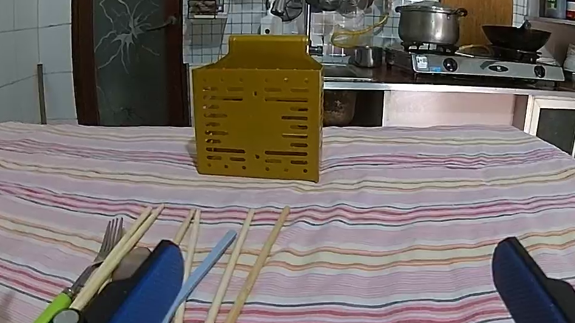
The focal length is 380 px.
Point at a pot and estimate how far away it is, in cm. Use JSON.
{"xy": [426, 21], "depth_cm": 133.1}
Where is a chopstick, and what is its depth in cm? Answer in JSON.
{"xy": [275, 232], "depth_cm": 31.4}
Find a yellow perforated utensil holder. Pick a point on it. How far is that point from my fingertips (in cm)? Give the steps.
Where the fingertips would meet: at (338, 234), depth: about 12.9 cm
Yellow perforated utensil holder: at (258, 103), depth: about 41.5 cm
Forward = object depth - fingertip depth = 41.5 - 12.9 = 28.6 cm
Right of the fingertips: about -8.8 cm
Down from the fingertips: about -6.7 cm
Distance = sqrt(forward^2 + right^2 + down^2) = sqrt(28.6^2 + (-8.8)^2 + (-6.7)^2) = 30.7 cm
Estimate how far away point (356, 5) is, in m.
1.60
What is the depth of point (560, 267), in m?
0.25
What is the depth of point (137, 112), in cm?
168.4
